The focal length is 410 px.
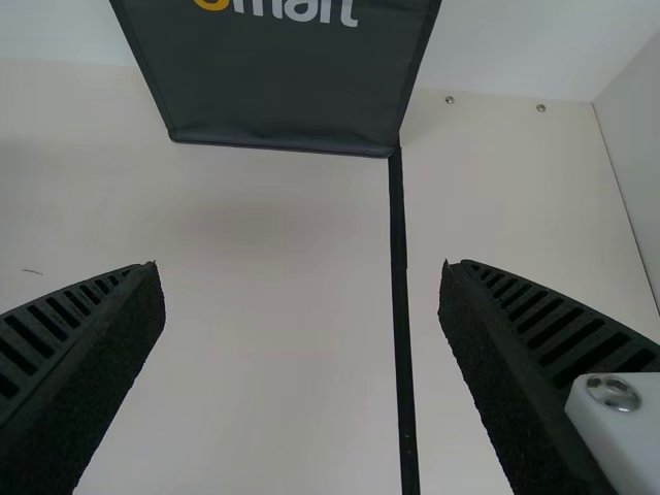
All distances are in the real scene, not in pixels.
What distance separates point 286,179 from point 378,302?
0.636 ft

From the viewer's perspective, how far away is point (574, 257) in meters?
0.496

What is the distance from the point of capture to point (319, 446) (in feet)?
1.272

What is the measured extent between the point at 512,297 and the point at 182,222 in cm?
44.4

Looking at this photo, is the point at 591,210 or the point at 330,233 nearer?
the point at 330,233

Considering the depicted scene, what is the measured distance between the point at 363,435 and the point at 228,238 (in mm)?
259

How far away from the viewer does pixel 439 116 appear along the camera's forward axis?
579 mm

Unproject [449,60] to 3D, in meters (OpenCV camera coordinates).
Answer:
(0.165, -0.260, 0.560)

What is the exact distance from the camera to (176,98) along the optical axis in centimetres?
46.6

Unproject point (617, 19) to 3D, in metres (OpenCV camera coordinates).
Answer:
(0.355, -0.283, 0.497)

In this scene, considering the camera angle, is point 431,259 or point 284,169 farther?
point 284,169

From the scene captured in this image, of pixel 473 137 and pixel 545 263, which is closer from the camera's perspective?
pixel 545 263

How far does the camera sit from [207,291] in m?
0.445

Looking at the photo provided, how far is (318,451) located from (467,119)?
18.70 inches

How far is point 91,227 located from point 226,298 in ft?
0.607

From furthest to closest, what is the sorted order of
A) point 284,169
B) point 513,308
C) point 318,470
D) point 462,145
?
point 462,145 > point 284,169 > point 318,470 > point 513,308

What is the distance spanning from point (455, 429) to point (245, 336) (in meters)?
0.233

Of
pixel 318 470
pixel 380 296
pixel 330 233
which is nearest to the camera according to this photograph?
pixel 318 470

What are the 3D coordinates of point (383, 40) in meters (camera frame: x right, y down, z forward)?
(0.050, -0.196, 0.383)

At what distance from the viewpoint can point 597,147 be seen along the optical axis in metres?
0.575

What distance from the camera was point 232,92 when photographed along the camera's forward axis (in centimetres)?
45.4

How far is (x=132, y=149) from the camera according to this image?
0.519m

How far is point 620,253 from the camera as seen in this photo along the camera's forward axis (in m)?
0.503
